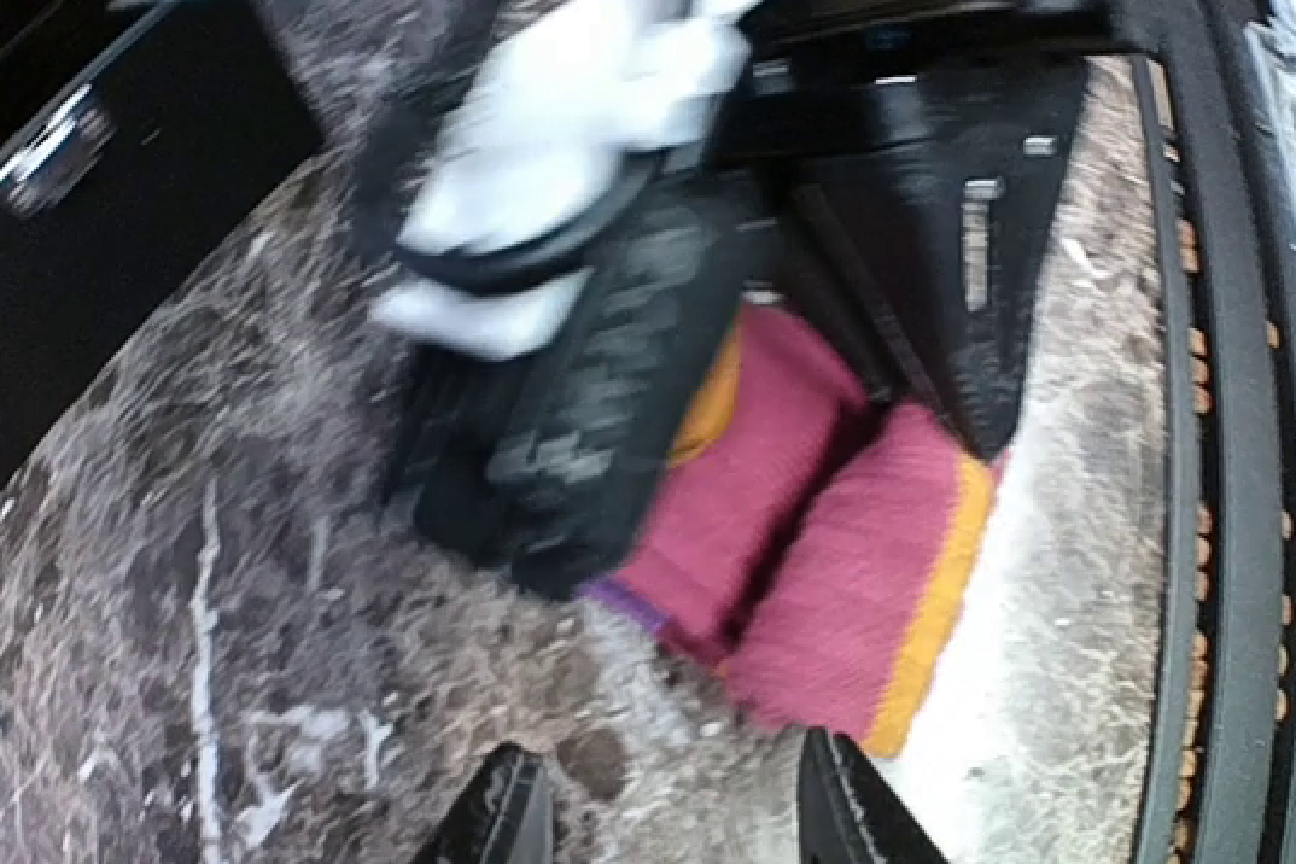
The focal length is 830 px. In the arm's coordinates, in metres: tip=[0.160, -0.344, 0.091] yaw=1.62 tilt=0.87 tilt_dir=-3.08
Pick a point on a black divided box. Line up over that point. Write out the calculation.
Black divided box: at (104, 109)
Where the gripper would land: (681, 742)
Gap right in the image ≈ -0.133 m
Gap up in the image ≈ 0.130 m
Image right, in the arm's axes = (cos(yaw), sin(yaw)) = (cos(1.62), sin(1.62)) = (-0.049, 0.999)
Image up, in the arm's axes = (-sin(yaw), cos(yaw)) = (-0.999, -0.049)
Move = gap right * image right + gap up * image up = -0.133 * (-0.049, 0.999) + 0.130 * (-0.999, -0.049) = (-0.123, -0.139) m
Target = tip + move = (0.160, -0.344) + (-0.123, -0.139) = (0.037, -0.483) m
Length of the move = sqrt((-0.123)^2 + (-0.139)^2) = 0.186 m
Lined up already (within 0.02 m)? 0.186 >= 0.02, so no
